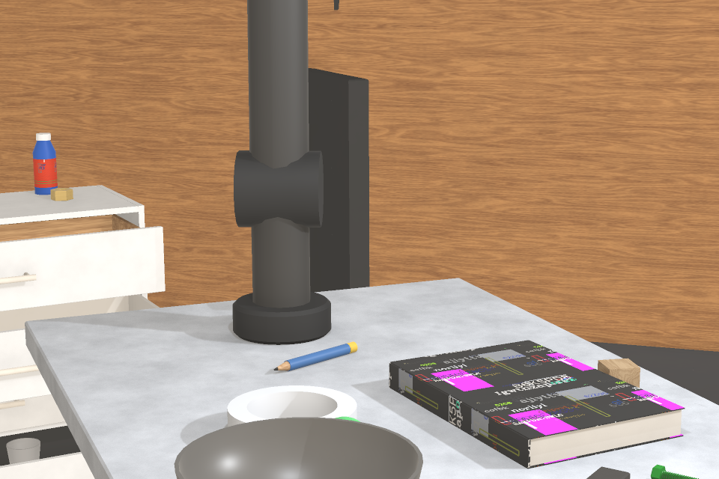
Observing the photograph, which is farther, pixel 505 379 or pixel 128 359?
pixel 128 359

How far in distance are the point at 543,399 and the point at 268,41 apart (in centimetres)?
46.9

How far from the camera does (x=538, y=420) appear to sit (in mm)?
1048

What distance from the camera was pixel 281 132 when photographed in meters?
1.326

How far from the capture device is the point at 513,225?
4111 mm

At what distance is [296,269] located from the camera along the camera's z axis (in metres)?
1.358

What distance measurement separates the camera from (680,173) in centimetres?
392.5

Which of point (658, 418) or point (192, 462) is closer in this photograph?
point (192, 462)

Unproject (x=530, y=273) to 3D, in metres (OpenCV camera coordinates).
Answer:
(0.544, 0.108, 4.125)

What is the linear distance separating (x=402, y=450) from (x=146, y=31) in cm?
360.4

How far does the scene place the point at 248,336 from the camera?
1356mm

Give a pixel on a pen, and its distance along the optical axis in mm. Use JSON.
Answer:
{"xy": [317, 357], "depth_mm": 1280}

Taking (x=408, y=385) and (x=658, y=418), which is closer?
(x=658, y=418)

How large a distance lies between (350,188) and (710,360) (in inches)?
47.32

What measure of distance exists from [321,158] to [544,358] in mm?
331

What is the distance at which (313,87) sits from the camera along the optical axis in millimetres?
4044

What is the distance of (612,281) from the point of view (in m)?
4.052

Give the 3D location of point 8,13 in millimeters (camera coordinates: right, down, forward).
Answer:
(-1215, -784, 4495)
